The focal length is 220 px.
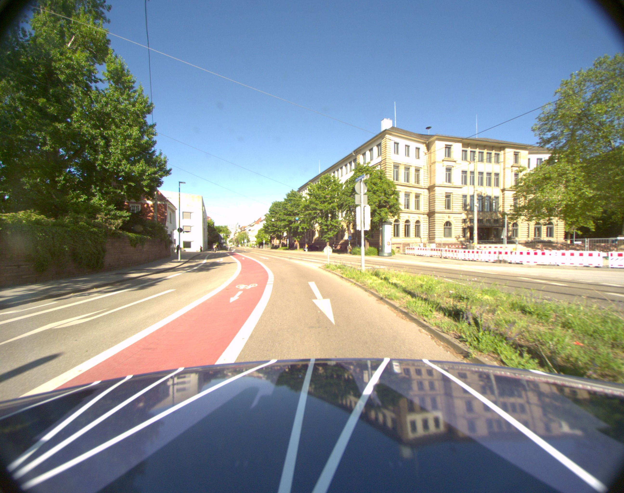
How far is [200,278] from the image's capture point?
1209cm

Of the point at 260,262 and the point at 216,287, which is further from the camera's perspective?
the point at 260,262

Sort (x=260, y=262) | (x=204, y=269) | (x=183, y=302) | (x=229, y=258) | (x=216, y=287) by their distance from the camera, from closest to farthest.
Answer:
(x=183, y=302) → (x=216, y=287) → (x=204, y=269) → (x=260, y=262) → (x=229, y=258)

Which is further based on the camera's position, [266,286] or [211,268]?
[211,268]

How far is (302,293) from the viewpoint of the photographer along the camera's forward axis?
7582 mm

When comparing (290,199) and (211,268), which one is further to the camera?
(290,199)

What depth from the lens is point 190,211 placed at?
172 ft

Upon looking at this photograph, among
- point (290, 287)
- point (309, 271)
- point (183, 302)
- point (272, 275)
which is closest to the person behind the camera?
point (183, 302)

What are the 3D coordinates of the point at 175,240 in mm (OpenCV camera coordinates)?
(-32228, -2052, 51449)

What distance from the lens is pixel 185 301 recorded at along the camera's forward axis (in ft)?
23.0

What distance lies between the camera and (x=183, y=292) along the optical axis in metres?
8.47

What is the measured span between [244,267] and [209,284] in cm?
733

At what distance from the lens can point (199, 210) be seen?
2085 inches

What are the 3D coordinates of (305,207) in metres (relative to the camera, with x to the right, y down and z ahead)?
(-1.43, -7.63, 40.04)

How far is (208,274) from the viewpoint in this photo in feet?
44.3

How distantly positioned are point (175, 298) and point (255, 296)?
2838 millimetres

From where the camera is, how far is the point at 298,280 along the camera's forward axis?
10.4 m

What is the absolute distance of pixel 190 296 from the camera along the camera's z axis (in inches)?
306

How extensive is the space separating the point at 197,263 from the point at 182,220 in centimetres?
3600

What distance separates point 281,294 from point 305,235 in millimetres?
59695

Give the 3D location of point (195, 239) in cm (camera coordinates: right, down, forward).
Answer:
(-2838, -218, 5271)

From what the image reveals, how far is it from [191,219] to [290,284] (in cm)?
5240

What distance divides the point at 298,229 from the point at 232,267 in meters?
36.7
